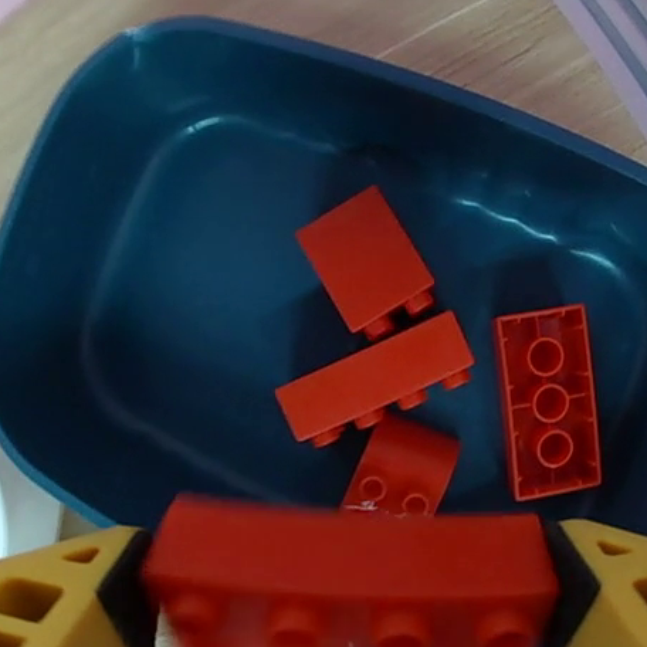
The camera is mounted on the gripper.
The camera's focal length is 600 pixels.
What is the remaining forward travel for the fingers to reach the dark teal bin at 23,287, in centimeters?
11.3 cm.

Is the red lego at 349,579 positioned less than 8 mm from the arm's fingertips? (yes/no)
No.

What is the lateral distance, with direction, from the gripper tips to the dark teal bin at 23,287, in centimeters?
Left by 11.7 cm.

